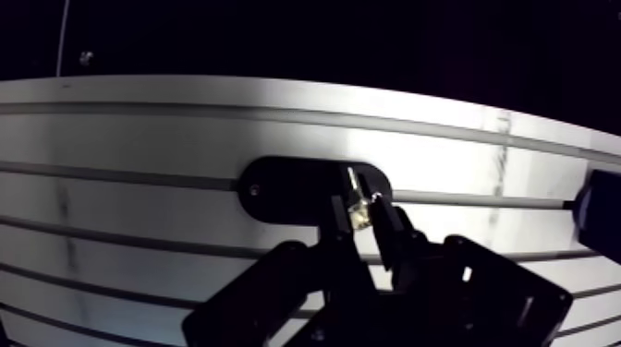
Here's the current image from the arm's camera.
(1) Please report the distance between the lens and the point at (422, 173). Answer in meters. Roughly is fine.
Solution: 0.24 meters
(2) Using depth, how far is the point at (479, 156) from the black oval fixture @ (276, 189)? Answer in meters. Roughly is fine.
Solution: 0.15 meters
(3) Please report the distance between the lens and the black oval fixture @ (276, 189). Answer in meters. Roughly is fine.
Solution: 0.23 meters
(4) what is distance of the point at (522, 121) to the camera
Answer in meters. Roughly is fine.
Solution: 0.24 meters
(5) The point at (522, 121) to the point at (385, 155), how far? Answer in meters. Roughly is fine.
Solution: 0.12 meters
